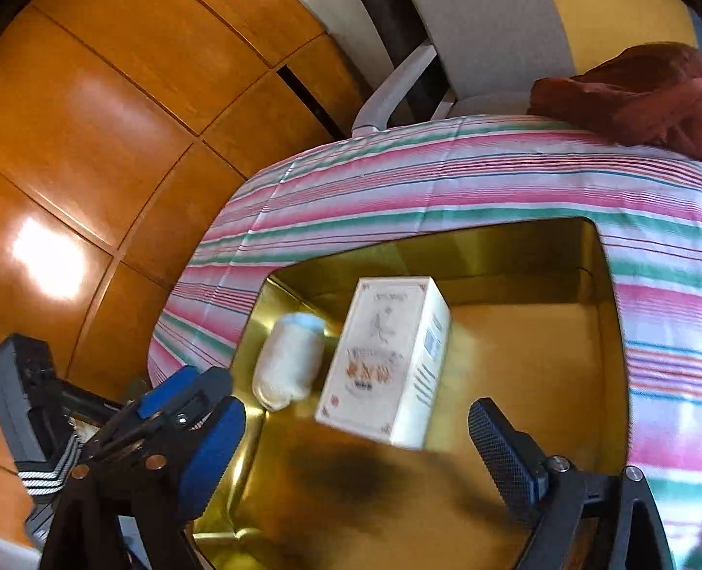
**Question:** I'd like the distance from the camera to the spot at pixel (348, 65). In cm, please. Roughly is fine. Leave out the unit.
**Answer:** 102

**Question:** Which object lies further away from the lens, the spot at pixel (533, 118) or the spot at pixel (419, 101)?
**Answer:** spot at pixel (419, 101)

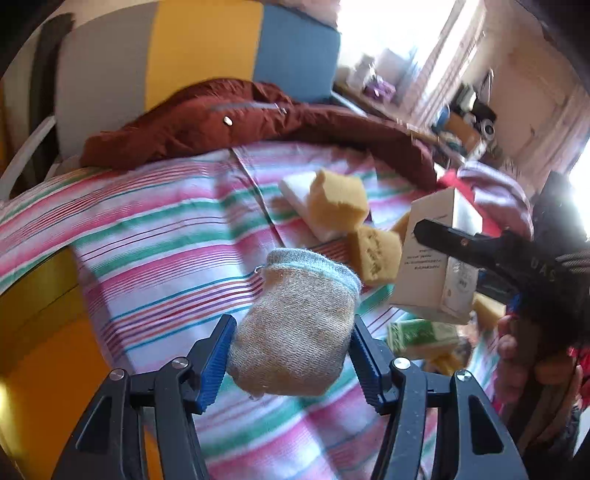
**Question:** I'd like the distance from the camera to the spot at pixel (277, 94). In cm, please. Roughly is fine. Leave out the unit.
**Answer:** 42

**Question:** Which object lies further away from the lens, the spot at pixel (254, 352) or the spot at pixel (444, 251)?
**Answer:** spot at pixel (444, 251)

